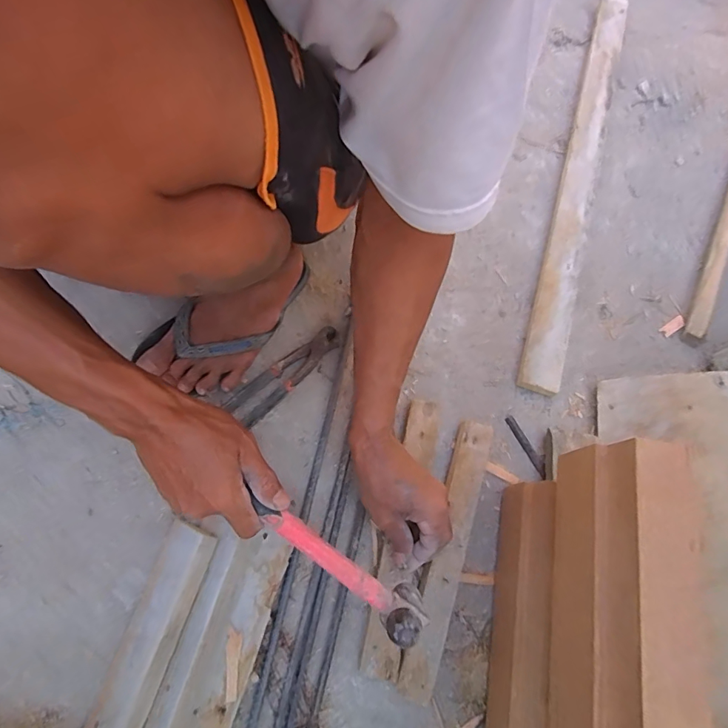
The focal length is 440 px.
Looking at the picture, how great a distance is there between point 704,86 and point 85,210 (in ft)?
3.199

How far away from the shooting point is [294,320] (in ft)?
1.941

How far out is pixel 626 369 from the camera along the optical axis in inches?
23.25

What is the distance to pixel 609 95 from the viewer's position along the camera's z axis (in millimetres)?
706

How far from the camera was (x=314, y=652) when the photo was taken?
46.1cm

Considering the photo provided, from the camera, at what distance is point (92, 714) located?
42.2cm

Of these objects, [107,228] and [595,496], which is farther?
[595,496]

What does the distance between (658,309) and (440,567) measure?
18.22 inches

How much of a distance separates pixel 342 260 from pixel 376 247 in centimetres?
26.1

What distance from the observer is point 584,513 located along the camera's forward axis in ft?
1.132

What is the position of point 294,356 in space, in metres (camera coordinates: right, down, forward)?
(-0.089, -0.009, 0.566)

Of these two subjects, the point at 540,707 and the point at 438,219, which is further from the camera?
the point at 540,707

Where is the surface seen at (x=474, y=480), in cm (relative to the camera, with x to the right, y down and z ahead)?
(12.8, 13.5, 51.2)

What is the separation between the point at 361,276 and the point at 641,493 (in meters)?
0.269

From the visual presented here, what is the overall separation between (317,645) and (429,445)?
0.809ft

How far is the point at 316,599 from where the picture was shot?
476 millimetres

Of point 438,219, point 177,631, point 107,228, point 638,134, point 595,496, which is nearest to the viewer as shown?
point 107,228

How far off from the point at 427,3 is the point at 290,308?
17.76 inches

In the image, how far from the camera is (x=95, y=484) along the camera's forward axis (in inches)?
20.19

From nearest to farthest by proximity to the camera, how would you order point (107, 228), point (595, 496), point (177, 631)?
point (107, 228), point (595, 496), point (177, 631)

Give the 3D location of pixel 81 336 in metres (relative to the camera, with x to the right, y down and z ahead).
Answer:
(-0.213, -0.020, 0.330)

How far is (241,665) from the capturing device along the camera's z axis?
437 millimetres

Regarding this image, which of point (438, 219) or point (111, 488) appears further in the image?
point (111, 488)
